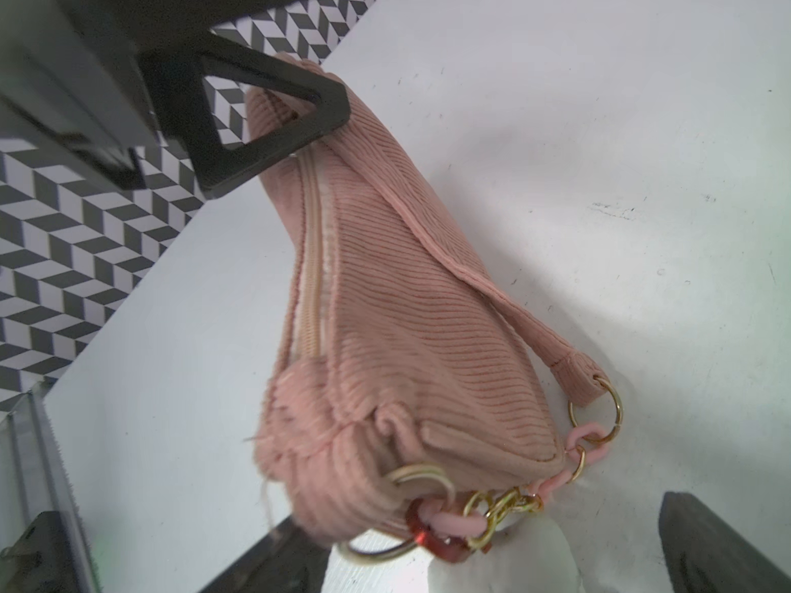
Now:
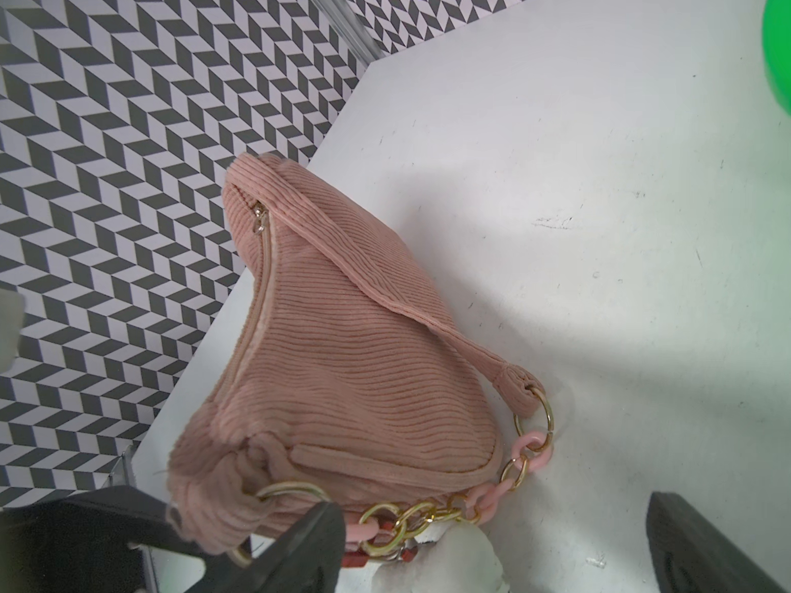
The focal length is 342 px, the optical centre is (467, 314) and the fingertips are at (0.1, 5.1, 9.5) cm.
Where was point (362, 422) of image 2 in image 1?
[466, 399]
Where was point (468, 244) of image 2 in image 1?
[511, 216]
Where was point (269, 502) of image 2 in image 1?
[402, 487]
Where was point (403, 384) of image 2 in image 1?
[479, 359]
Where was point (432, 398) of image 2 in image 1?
[509, 377]
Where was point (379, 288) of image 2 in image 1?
[443, 247]
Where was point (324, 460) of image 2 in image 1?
[451, 441]
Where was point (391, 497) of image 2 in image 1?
[492, 485]
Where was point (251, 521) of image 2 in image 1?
[387, 510]
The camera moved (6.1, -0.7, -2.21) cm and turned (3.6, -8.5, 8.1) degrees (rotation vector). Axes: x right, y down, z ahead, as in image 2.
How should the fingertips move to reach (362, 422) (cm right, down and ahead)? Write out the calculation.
Match in image 1: (466, 399)
Lens distortion: small
Without the rotation = (466, 399) rotated by (-3.6, 8.5, -8.1) degrees = (531, 419)
Shift in x = 531 - 362 = 169 px
Pixels from centre = 531 - 467 = 64 px
Depth = (focal length * move right - pixels from centre * move ahead) / shift = (342 * 6.1 - 64 * (-2.21)) / 169 = (2086.2 - (-141.44)) / 169 = 2227.64 / 169 = 13.2 cm
Right of the camera ~ -4.1 cm
Down from the camera ~ 3.9 cm
From the fingertips = (right, down, depth) - fingertips = (-4.1, 3.9, 13.2) - (0.1, 5.1, 9.5) = (-4.2, -1.2, 3.7) cm
If I closed now, would that point be between the fingertips? no
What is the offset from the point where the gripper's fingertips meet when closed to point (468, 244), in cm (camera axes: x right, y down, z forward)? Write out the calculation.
Match in image 1: (511, 216)
Lens distortion: small
Without the rotation = (511, 216) rotated by (-3.6, 8.5, -8.1) degrees = (550, 228)
Shift in x = 550 - 468 = 82 px
Pixels from centre = 550 - 467 = 83 px
Depth = (focal length * move right - pixels from centre * move ahead) / shift = (342 * 6.1 - 83 * (-2.21)) / 82 = (2086.2 - (-183.43)) / 82 = 2269.63 / 82 = 27.7 cm
Right of the camera ~ 0.2 cm
Down from the camera ~ -5.3 cm
From the fingertips = (right, down, depth) - fingertips = (0.2, -5.3, 27.7) - (0.1, 5.1, 9.5) = (0.1, -10.4, 18.2) cm
If I closed now, would that point be between the fingertips? no
